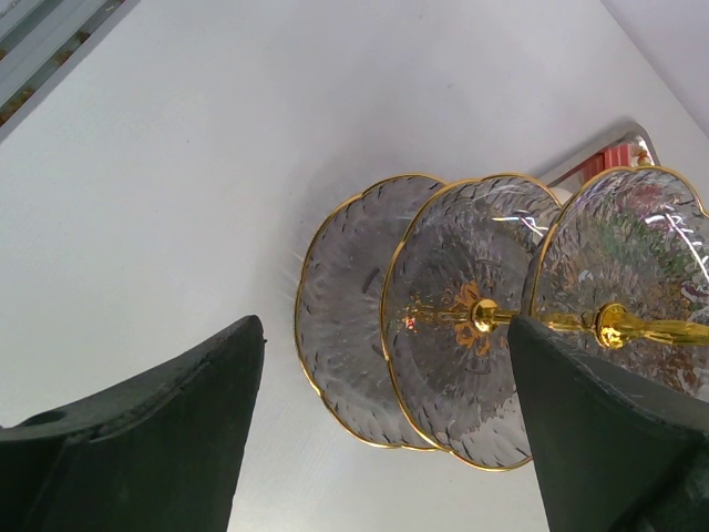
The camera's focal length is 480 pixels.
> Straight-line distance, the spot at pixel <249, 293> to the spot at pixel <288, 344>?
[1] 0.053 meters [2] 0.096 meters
1
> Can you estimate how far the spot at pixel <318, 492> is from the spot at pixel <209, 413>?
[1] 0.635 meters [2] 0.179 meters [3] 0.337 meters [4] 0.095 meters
3
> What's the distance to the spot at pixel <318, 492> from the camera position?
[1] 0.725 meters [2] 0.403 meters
2
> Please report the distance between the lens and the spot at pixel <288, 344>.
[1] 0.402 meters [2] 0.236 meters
1
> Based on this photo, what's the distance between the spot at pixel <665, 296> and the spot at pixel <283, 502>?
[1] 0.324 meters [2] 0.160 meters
1
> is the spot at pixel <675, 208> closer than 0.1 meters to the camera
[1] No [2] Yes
1
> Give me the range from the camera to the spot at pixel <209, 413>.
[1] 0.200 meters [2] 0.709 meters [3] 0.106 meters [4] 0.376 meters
3
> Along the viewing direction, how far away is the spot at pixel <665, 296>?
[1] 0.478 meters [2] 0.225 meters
2
